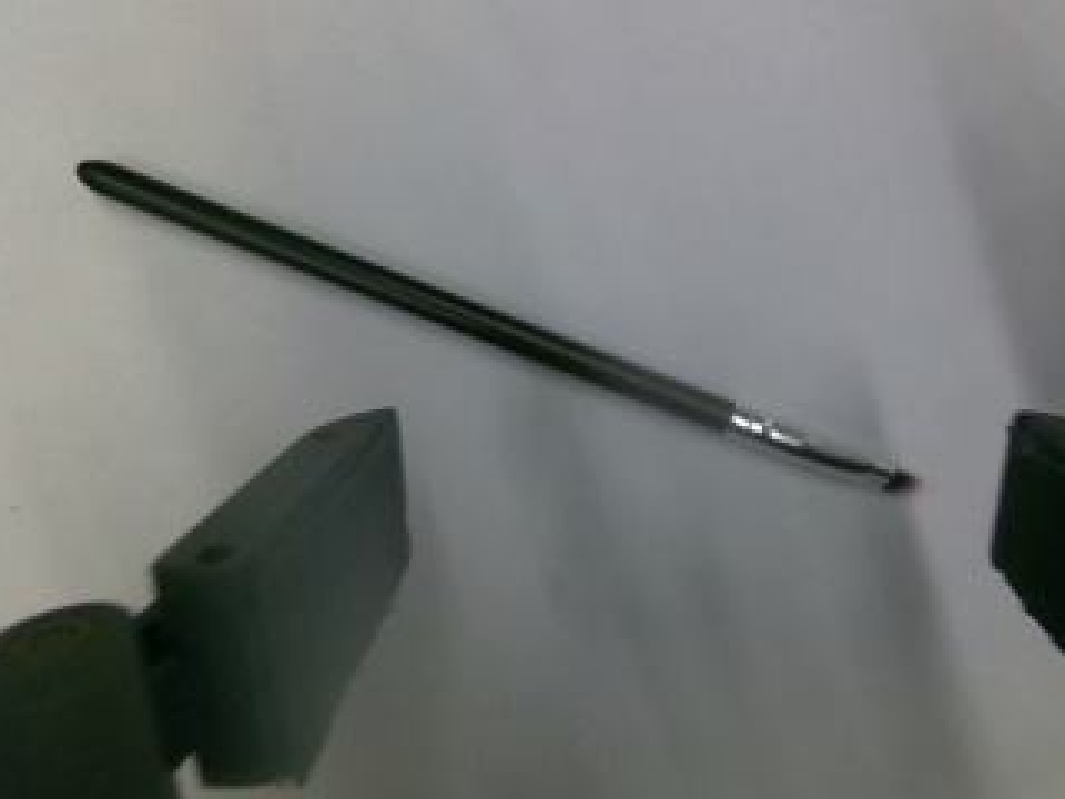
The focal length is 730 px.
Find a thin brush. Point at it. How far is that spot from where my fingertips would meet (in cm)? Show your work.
Where the fingertips would meet: pixel (691, 439), depth ≈ 11.2 cm
Thin brush: pixel (480, 314), depth ≈ 12.2 cm
Ahead = object depth − fingertip depth = 12.2 − 11.2 = 1.0 cm
Right of the fingertips ≈ -3.5 cm
Down from the fingertips ≈ -2.0 cm
Distance = √(ahead² + right² + down²) = √(1.0² + (-3.5)² + (-2.0)²) = 4.2 cm
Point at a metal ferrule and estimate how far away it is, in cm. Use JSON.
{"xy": [763, 431], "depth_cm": 12.7}
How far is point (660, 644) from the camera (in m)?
0.127
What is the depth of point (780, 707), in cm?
12.9
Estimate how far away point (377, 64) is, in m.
0.122
